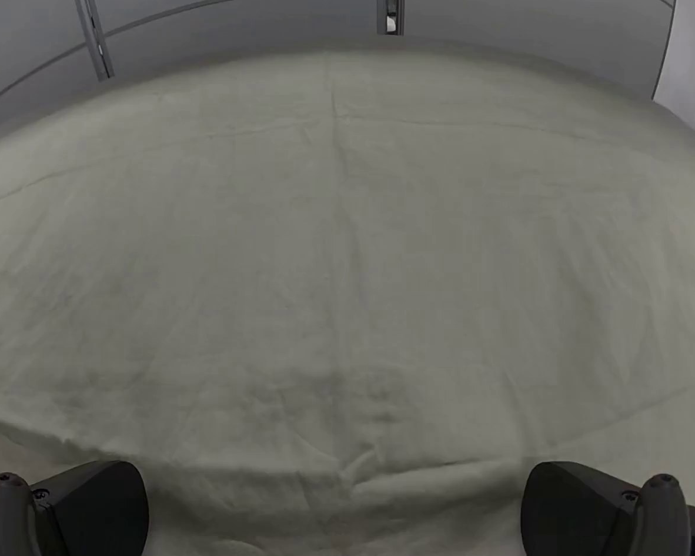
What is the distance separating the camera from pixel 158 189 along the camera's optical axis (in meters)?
0.16

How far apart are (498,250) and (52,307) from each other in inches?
7.59

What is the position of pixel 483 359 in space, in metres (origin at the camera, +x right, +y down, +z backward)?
(0.042, 0.024, -0.095)

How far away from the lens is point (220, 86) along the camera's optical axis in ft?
0.98

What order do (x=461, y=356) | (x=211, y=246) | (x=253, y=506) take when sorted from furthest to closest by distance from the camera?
(x=211, y=246) > (x=461, y=356) > (x=253, y=506)

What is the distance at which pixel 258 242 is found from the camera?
129mm

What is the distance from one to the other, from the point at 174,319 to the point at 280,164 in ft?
0.34

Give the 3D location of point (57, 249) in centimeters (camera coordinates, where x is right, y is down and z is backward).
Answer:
(-15.3, -1.9, -13.4)

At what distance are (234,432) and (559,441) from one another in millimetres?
93

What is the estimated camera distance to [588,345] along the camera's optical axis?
0.320ft

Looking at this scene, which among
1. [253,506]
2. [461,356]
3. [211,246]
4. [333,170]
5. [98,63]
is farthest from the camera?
[98,63]

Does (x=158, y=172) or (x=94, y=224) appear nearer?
(x=94, y=224)

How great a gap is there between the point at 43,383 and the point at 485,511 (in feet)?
0.50

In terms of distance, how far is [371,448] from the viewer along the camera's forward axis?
0.257 ft

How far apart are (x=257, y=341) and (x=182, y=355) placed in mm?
25

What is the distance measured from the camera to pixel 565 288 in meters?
0.11

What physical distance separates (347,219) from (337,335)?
0.06 m

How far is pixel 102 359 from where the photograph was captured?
9.3cm

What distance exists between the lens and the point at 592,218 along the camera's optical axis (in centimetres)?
14.6

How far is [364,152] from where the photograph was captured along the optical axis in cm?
17.7

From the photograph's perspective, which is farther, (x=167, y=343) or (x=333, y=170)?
(x=333, y=170)

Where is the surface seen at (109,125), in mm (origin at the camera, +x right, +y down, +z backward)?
(-236, -162, -260)

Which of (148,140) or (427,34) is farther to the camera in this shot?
(427,34)
